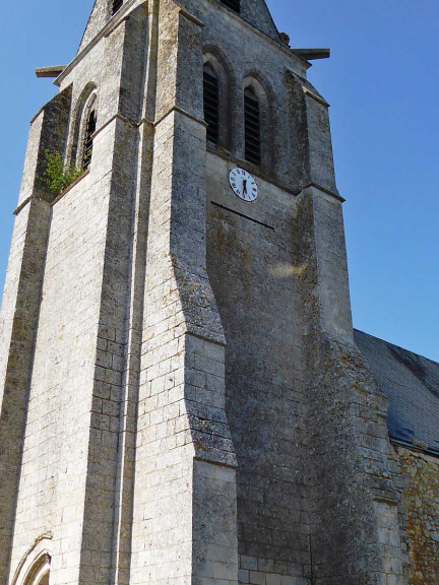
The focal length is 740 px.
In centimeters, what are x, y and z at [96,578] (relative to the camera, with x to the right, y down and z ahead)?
(-187, 432, 1088)

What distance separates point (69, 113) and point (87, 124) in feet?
3.19

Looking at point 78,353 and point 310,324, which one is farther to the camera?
point 310,324

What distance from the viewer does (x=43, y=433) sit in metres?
13.8

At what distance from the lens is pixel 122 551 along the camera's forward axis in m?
11.1

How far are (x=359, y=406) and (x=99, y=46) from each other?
35.9 feet

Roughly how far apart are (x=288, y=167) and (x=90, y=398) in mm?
8594

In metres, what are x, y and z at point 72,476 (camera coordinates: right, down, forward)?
(-2.39, 3.00, 11.85)

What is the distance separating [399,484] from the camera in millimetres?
14808

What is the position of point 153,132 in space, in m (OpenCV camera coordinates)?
(-1.33, -3.24, 15.38)

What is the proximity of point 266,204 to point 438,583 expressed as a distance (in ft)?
29.1

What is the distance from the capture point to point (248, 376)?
46.3 feet

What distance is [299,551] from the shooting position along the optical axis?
13132 mm

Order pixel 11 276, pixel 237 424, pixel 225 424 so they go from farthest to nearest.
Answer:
pixel 11 276 → pixel 237 424 → pixel 225 424

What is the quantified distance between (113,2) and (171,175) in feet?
27.1

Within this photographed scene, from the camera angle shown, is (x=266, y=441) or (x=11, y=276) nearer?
(x=266, y=441)

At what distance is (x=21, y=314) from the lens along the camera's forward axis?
15731 millimetres

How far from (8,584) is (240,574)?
14.1 ft

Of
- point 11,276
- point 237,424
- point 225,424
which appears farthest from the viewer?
point 11,276

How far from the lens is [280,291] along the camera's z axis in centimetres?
1584

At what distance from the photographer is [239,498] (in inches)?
500

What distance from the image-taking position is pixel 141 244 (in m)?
14.0

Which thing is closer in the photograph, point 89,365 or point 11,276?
point 89,365
